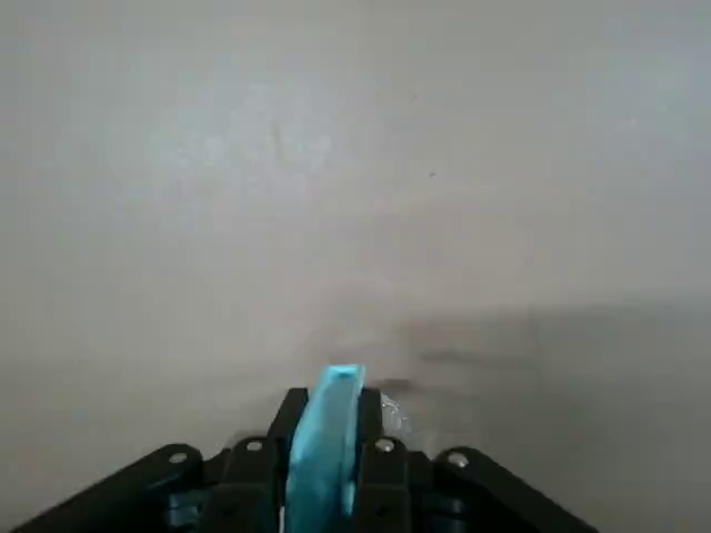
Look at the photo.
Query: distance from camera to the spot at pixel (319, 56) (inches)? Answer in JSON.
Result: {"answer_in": 11.3}
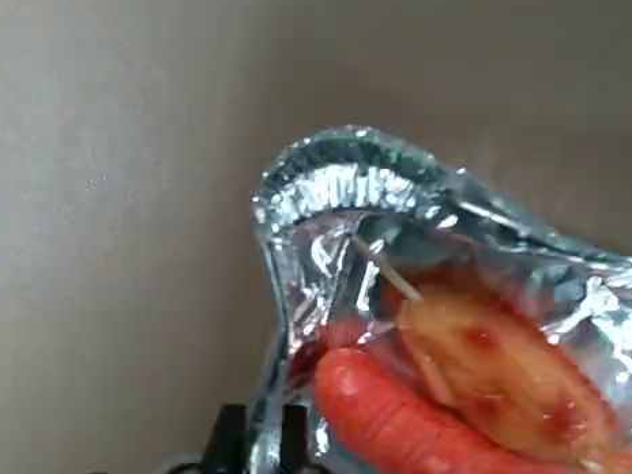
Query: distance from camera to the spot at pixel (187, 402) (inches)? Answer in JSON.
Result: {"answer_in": 7.5}
